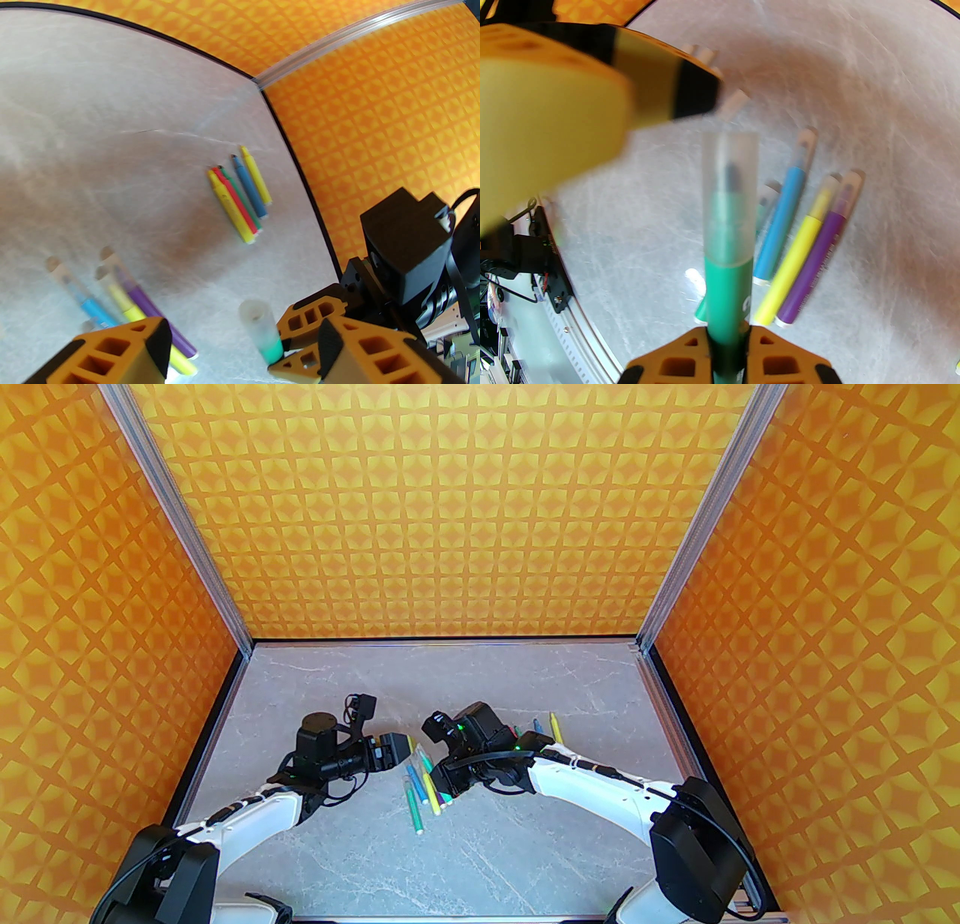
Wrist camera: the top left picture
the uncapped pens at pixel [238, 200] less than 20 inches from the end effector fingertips Yes.
